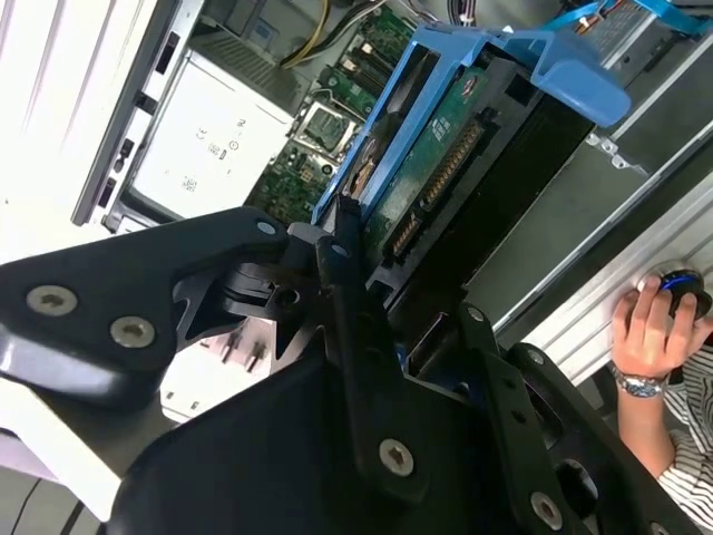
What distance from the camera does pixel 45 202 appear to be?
19.87 inches

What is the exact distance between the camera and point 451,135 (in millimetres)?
119

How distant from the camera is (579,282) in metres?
0.352

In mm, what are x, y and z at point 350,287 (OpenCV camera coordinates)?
(-1, 5, 100)

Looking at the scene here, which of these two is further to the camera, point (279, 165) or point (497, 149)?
point (279, 165)

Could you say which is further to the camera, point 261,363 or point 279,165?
point 261,363

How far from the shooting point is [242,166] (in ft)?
1.048

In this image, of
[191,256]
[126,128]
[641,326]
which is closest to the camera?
[191,256]

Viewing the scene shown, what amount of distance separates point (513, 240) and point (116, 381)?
1.453 ft

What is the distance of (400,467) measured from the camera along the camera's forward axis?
6.3 centimetres

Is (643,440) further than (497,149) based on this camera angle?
Yes

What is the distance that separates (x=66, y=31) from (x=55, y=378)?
1.593ft

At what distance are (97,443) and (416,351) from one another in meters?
0.085

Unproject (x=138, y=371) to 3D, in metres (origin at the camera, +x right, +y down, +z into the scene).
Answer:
(-0.031, 0.015, 0.063)

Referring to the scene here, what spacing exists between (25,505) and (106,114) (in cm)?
132.8

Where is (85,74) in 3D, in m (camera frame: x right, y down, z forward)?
(-0.268, -0.190, 0.435)

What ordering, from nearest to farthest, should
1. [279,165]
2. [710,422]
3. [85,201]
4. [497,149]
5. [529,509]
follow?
[529,509] < [497,149] < [85,201] < [279,165] < [710,422]

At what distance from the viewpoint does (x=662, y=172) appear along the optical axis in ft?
1.025

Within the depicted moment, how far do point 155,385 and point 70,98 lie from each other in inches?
19.58

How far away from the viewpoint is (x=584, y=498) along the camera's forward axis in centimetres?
8.9

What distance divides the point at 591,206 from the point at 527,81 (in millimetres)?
304

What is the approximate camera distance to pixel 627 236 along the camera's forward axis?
332 millimetres

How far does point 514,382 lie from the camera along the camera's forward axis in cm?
9.4
